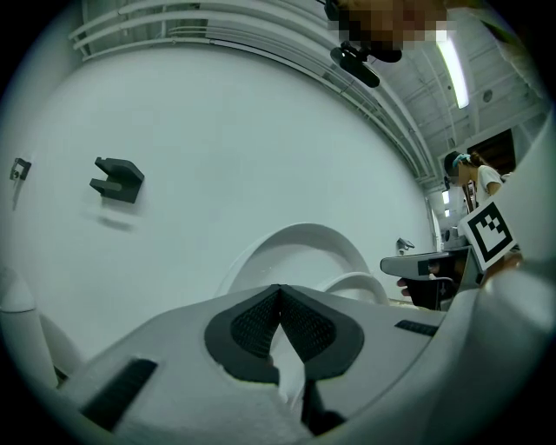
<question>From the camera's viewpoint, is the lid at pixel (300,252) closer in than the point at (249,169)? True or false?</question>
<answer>True</answer>
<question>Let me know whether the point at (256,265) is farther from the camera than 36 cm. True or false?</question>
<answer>False</answer>
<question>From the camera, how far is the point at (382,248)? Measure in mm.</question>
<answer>719 mm</answer>
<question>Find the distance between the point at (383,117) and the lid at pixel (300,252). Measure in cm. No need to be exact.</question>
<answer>222 cm</answer>
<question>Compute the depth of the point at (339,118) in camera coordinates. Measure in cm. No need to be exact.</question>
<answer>90 cm</answer>
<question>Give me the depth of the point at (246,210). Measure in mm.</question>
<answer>434 mm</answer>
